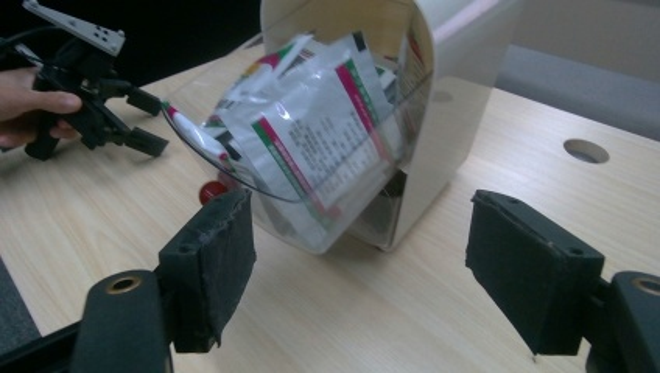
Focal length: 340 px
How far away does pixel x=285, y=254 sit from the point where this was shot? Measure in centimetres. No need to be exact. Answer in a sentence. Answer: It's about 29 centimeters away.
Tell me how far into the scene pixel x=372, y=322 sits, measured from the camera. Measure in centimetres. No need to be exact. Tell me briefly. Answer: Roughly 25 centimeters from the viewpoint.
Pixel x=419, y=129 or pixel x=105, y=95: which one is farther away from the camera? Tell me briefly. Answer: Farther: pixel x=105, y=95
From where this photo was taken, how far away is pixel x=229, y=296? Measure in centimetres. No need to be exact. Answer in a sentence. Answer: Pixel x=229, y=296 sits about 8 centimeters away.
